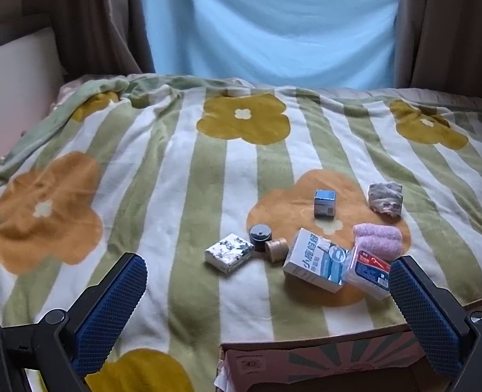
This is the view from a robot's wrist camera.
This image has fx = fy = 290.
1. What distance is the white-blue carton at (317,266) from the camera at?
37.3 centimetres.
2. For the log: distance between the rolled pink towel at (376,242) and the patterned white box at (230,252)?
21.9 centimetres.
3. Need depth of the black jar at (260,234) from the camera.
44.2 centimetres.
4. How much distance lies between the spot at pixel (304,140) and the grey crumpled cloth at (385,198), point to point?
26.8 centimetres.
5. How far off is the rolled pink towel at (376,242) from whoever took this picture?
39.4 centimetres.
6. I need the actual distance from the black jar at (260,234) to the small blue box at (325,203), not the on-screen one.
13.0 centimetres.
